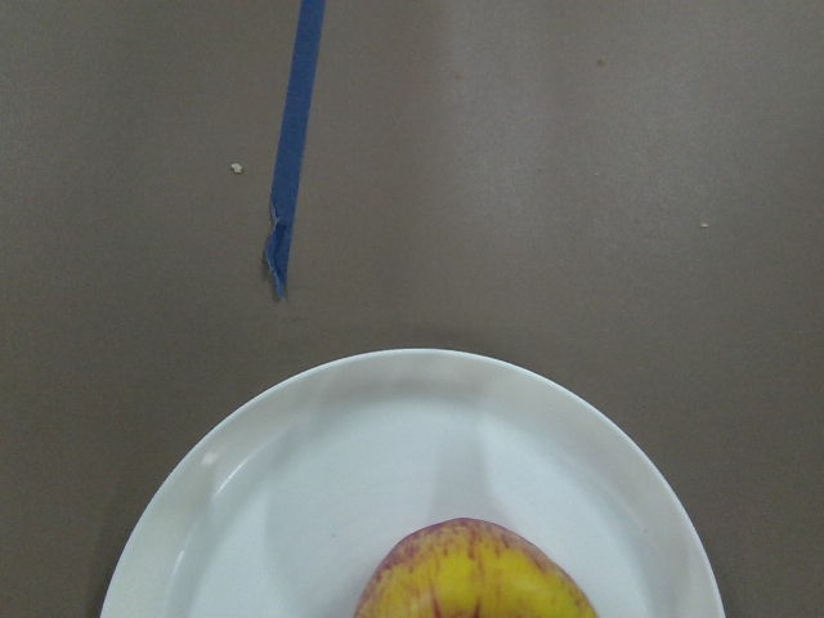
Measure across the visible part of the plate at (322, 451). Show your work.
Actual size ≈ 15.1 cm
Opposite edges: (162, 483), (667, 483)
Size in pixels = 667 − 162 = 505 px
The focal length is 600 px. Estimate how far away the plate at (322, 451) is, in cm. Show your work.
Depth = focal length × actual size ÷ size in pixels = 600 × 15.1 ÷ 505 = 17.9 cm
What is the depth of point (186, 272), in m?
0.211
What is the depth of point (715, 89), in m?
0.245
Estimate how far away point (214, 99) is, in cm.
22.7
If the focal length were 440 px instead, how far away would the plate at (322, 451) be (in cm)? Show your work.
Depth = focal length × actual size ÷ size in pixels = 440 × 15.1 ÷ 505 = 13.2 cm
